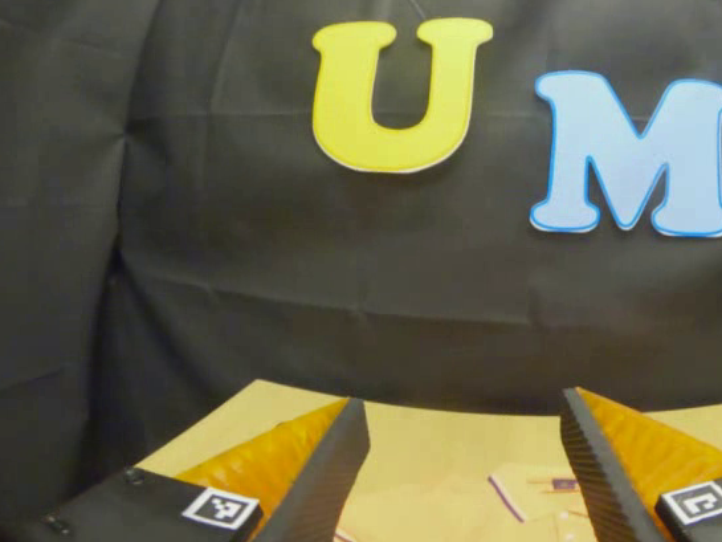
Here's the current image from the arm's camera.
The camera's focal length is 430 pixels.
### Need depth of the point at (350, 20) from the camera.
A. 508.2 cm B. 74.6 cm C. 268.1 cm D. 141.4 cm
B

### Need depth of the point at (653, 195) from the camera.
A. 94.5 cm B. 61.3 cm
B

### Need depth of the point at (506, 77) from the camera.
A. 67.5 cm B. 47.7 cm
A

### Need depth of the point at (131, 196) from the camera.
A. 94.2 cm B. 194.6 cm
A

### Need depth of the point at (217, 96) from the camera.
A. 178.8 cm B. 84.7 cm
B

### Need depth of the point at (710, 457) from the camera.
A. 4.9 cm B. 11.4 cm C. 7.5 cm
C

